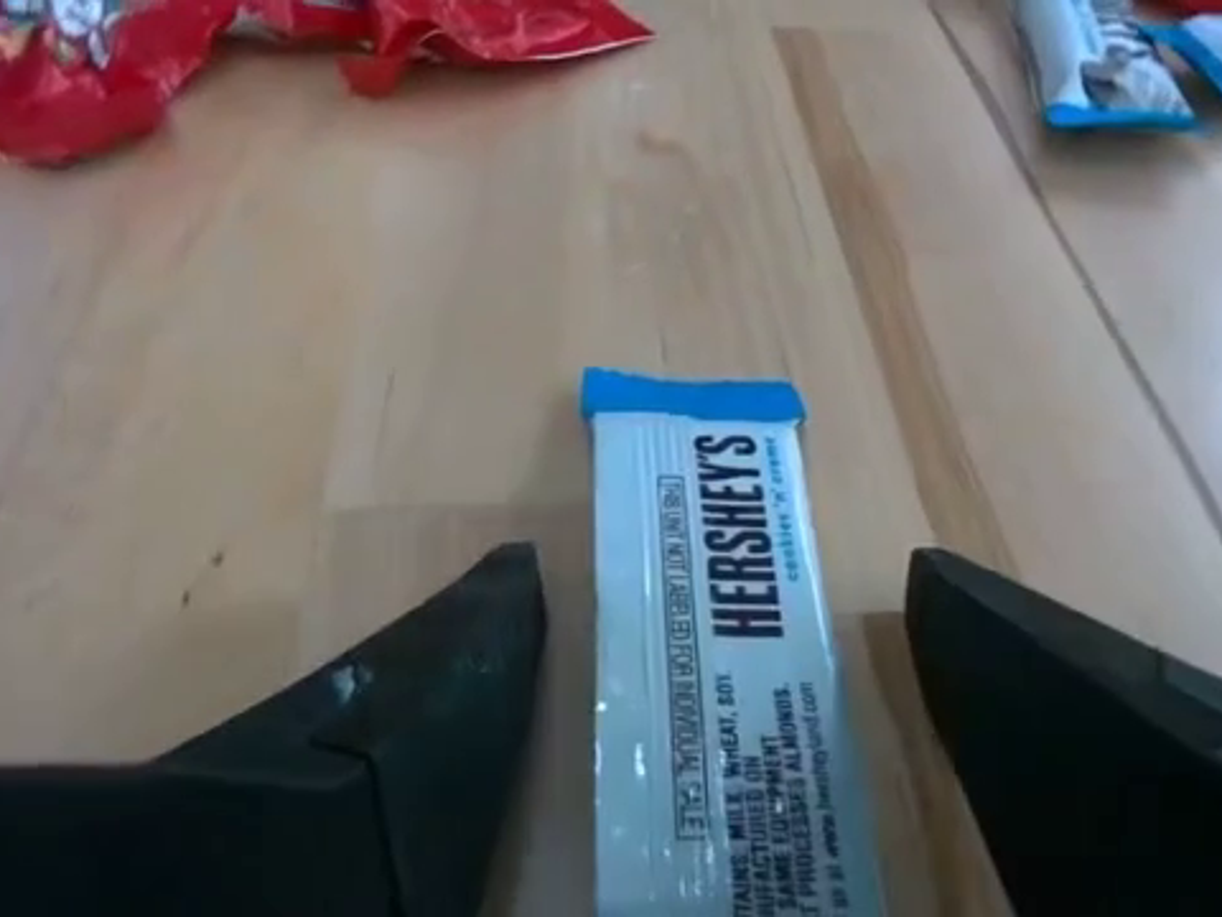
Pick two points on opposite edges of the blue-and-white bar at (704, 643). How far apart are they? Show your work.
True size ≈ 3.0 cm
Edges: (598, 646), (834, 640)
Size in the image = √((834 − 598)² + (646 − 640)²) = 236 px
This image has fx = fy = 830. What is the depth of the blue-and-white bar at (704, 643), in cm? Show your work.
Depth = focal length × true size / size in the image = 830 × 3.0 / 236 = 10.6 cm
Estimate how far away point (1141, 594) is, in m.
0.12
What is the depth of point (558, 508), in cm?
11.8
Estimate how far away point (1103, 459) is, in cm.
12.9
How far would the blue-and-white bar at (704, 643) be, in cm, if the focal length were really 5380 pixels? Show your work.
Depth = focal length × true size / size in the image = 5380 × 3.0 / 236 = 68.4 cm
